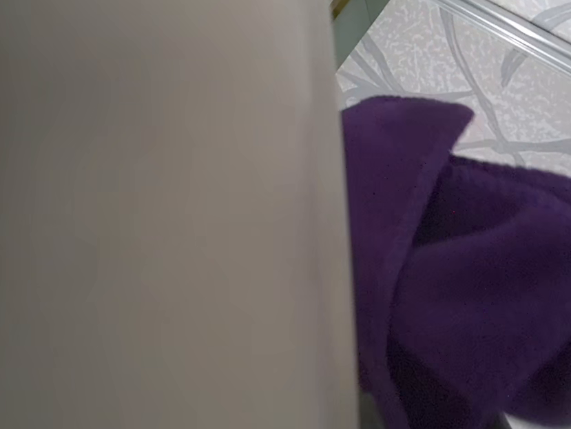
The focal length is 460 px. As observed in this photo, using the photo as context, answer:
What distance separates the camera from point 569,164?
2.225ft

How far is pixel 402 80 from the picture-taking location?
0.79 meters

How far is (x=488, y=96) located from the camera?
73.4 cm

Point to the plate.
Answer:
(106, 159)

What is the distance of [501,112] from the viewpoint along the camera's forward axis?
2.371 ft

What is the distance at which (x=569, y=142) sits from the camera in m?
0.68

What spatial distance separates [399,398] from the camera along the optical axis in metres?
0.18

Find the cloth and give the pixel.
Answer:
(465, 288)
